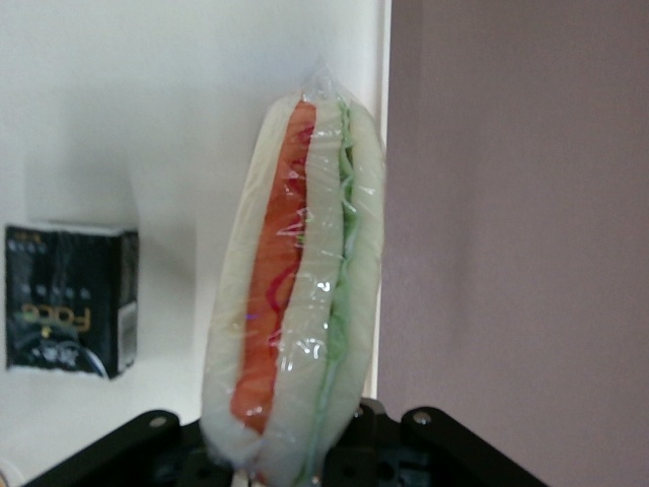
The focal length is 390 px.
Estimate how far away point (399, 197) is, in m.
0.213
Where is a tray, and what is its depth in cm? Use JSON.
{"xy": [153, 122], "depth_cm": 20.1}
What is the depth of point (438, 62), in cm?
20.5
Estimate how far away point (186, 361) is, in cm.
21.7
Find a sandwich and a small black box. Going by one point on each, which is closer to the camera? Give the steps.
Sandwich: pixel (299, 275), depth ≈ 10.4 cm
Small black box: pixel (66, 298), depth ≈ 18.1 cm
Compare the depths: 10.4 < 18.1
Closer: sandwich
